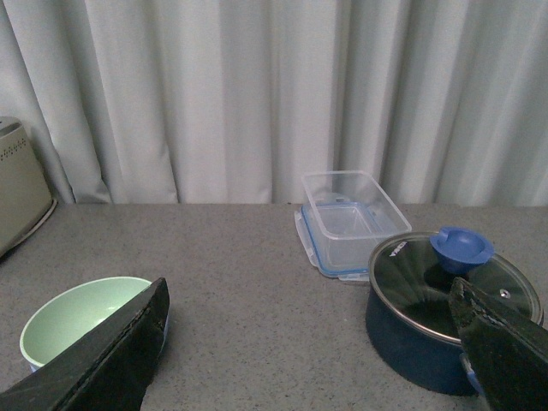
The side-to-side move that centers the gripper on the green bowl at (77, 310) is 23.3 cm to the left.
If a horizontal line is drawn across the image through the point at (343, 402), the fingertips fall above it.
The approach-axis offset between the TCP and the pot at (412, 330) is 14.5 cm.
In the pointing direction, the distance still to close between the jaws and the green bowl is 19.9 cm.
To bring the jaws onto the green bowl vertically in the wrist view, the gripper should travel 22.2 cm down.
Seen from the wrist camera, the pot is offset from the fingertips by 12.2 cm to the right.
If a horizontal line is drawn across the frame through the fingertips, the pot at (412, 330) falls below it.
